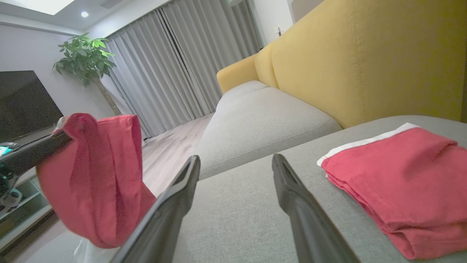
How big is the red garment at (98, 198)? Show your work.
True span ≈ 16.0 cm
Endpoints: (80, 113), (109, 247)
Apparent span = √((109 − 80)² + (247 − 113)²) = 137 px
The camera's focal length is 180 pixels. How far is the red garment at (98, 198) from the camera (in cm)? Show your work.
Depth = focal length × true span ÷ apparent span = 180 × 16.0 ÷ 137 = 21.0 cm
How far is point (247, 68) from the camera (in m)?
2.563
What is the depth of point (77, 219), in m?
0.191
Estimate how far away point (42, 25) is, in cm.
240.8
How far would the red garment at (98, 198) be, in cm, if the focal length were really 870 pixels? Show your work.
Depth = focal length × true span ÷ apparent span = 870 × 16.0 ÷ 137 = 101.6 cm
